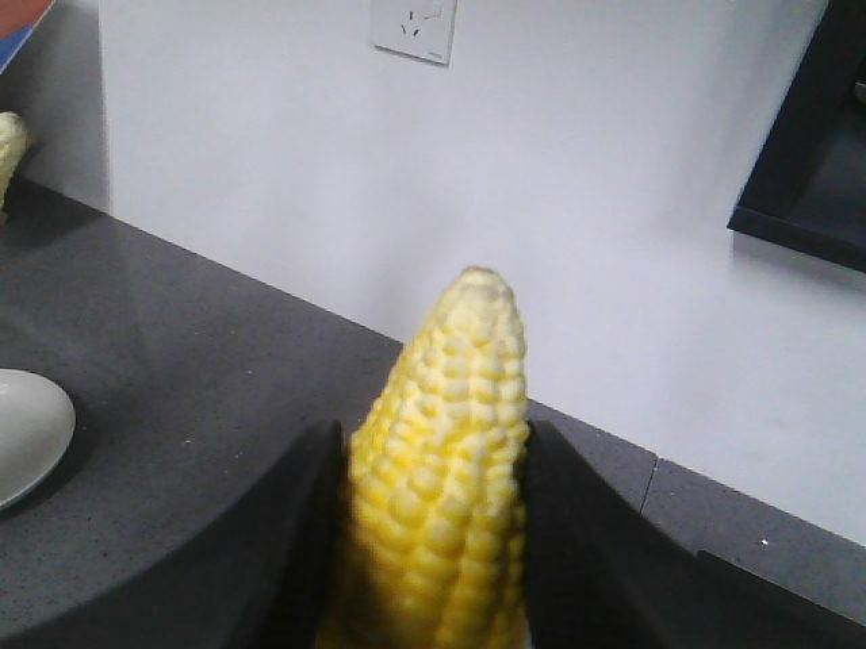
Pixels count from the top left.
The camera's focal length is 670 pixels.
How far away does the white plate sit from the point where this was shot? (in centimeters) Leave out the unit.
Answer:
67.6
